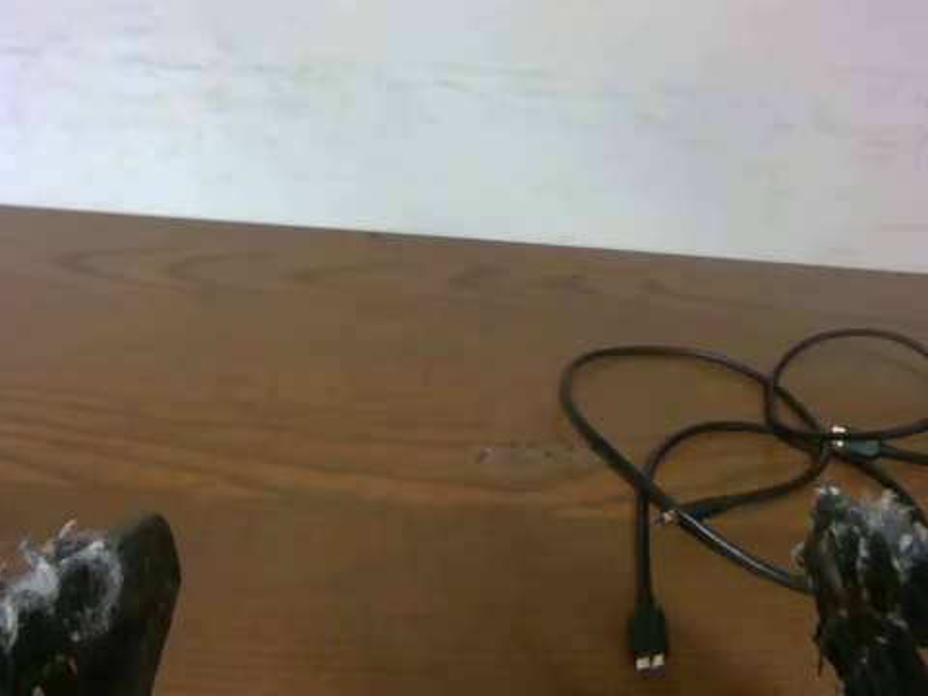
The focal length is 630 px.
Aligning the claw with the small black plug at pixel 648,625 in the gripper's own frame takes 7.5 cm right and 15.2 cm down.
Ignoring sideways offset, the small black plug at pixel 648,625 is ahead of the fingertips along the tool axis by 12.5 cm.
